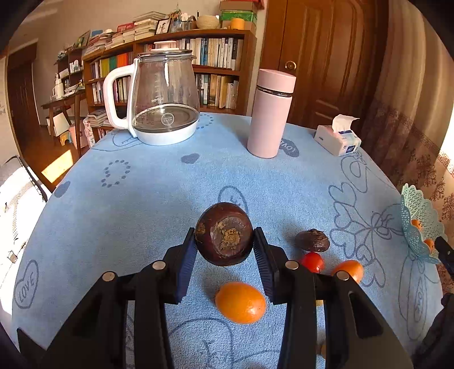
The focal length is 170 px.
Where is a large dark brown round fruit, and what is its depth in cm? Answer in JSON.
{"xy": [224, 237], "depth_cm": 10.3}
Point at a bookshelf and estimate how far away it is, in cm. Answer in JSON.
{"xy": [243, 75], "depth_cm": 83.5}
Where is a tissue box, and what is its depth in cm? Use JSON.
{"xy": [342, 142], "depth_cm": 34.3}
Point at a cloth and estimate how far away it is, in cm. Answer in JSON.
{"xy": [130, 201], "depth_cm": 20.7}
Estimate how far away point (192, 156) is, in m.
0.295
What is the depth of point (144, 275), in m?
0.065
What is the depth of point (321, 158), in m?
0.348
